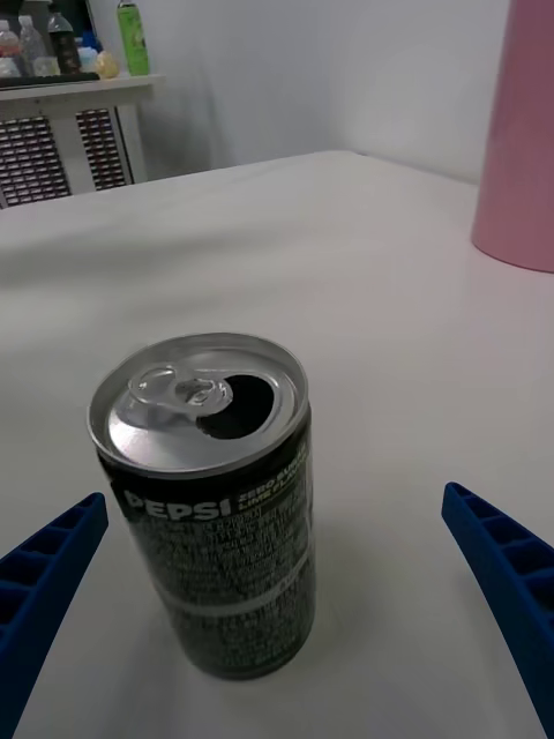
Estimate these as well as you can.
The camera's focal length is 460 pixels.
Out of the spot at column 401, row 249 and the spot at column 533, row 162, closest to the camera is the spot at column 533, row 162.
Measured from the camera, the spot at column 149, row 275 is 43.7 cm away.
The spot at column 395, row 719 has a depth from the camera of 13.8 cm.
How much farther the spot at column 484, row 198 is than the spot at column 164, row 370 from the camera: 28.8 cm.
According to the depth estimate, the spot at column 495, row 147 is 37.5 cm from the camera.
